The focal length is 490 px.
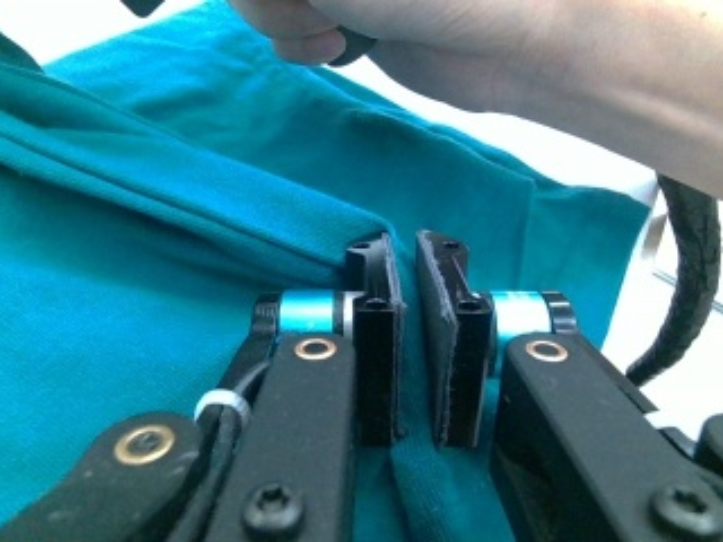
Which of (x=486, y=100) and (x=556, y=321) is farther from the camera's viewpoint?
(x=486, y=100)

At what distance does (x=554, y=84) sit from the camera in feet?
0.461

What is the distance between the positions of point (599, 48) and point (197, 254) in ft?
0.407

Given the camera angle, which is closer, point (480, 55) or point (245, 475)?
point (245, 475)

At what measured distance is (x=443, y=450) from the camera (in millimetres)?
93

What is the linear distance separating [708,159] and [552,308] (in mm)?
97

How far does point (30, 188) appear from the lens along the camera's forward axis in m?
0.147

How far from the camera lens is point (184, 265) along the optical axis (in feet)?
0.445

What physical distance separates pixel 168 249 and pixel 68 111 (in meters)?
0.063

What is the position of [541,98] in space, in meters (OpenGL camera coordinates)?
(0.054, 0.052, -0.146)

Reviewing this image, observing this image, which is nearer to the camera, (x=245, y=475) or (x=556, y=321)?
(x=245, y=475)

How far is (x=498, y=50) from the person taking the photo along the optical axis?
0.442 feet

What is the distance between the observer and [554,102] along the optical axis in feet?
0.478

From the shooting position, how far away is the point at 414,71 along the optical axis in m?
0.157

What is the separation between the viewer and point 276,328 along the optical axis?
89 millimetres

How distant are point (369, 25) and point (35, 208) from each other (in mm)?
110

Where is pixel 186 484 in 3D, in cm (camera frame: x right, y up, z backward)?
(-1.9, -2.3, -5.3)

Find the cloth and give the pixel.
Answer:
(84, 281)
